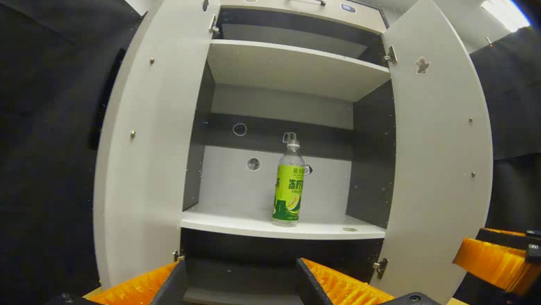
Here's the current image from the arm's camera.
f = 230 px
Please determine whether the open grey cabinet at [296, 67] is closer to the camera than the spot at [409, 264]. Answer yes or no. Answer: no
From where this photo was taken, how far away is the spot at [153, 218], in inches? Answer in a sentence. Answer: From where the picture was taken, the spot at [153, 218] is about 9.3 inches away.
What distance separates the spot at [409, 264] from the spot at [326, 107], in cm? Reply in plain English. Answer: Straight-line distance, the spot at [409, 264] to the spot at [326, 107]: 57.6 centimetres.
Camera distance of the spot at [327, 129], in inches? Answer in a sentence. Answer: The spot at [327, 129] has a depth from the camera of 28.1 inches.
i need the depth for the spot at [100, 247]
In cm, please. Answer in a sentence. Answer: The spot at [100, 247] appears at a camera distance of 12.3 centimetres.
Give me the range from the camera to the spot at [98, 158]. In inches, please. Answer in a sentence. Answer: In camera coordinates, the spot at [98, 158] has a depth of 5.2 inches.
